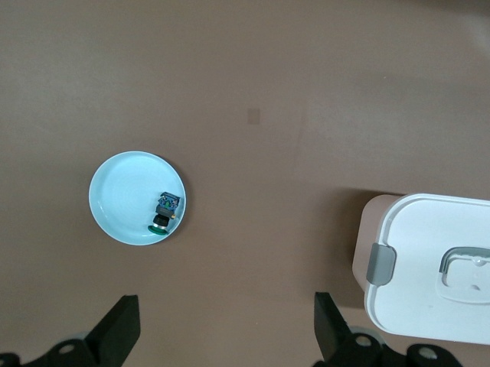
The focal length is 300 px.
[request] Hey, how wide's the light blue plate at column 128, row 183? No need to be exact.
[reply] 18 cm
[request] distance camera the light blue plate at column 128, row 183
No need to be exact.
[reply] 58 cm
